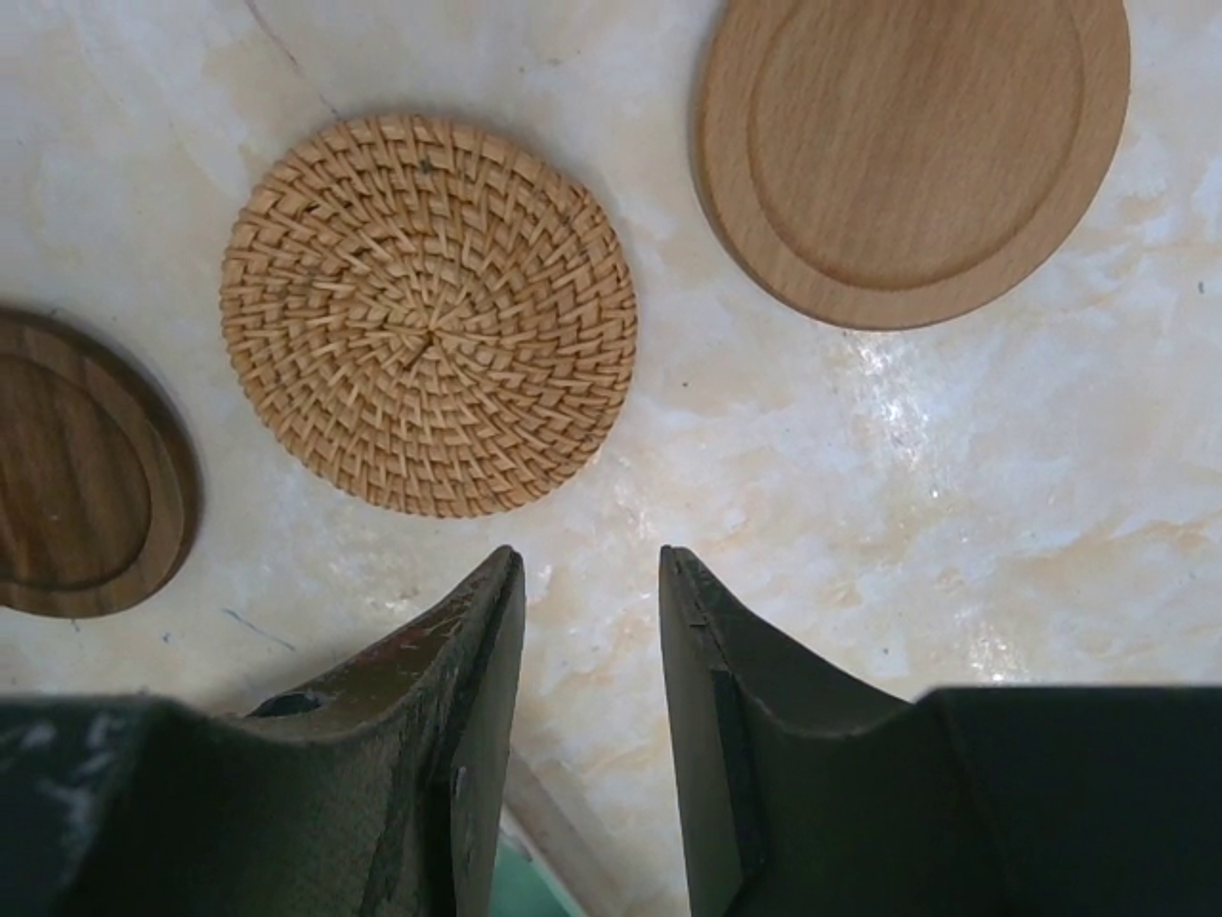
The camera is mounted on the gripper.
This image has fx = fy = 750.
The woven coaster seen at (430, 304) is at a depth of 7in.
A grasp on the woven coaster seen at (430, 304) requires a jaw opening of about 4in.
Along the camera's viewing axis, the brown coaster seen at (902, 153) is 6in out.
